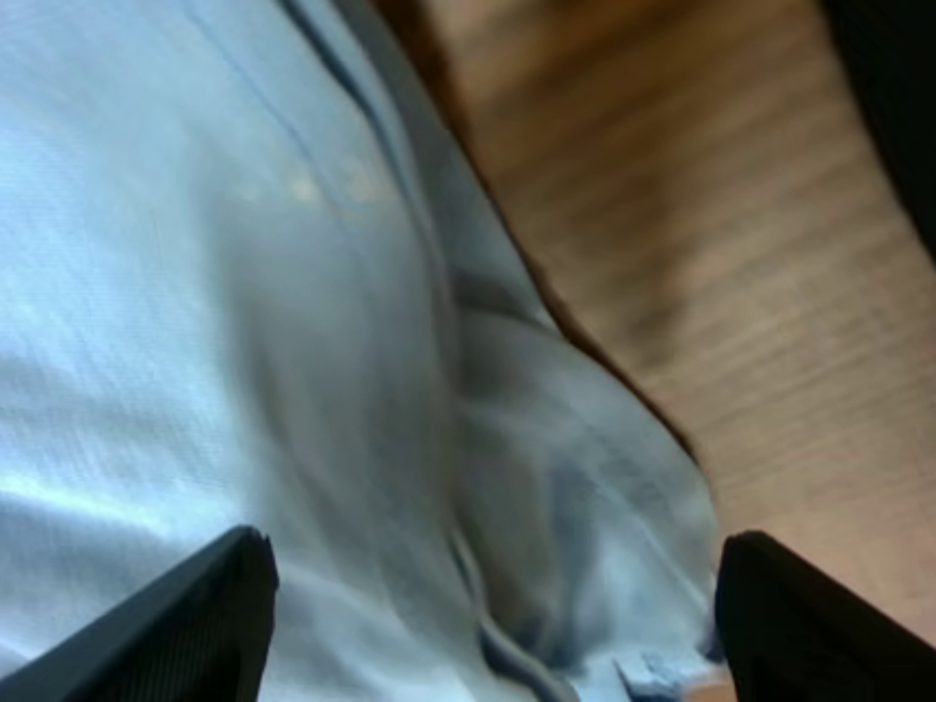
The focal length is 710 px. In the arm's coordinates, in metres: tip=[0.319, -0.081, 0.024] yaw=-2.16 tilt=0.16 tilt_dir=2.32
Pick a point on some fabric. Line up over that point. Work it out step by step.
Fabric: pixel (180, 326)
Where the gripper would land: (500, 429)
Offset right in the image ≈ -0.050 m
Offset up in the image ≈ 0.018 m
Image right, in the arm's axes = (cos(yaw), sin(yaw)) = (cos(-2.16), sin(-2.16)) = (-0.556, -0.831)
Image up, in the arm's axes = (-sin(yaw), cos(yaw)) = (0.831, -0.556)
Move = offset right × image right + offset up × image up = -0.050 × (-0.556, -0.831) + 0.018 × (0.831, -0.556) = (0.043, 0.032) m
New position = tip + move = (0.319, -0.081) + (0.043, 0.032) = (0.362, -0.049) m
Length of the move = √(0.043² + 0.032²) = 0.054 m
Lined up before the move (within 0.02 m)? 0.054 ≥ 0.02, so no
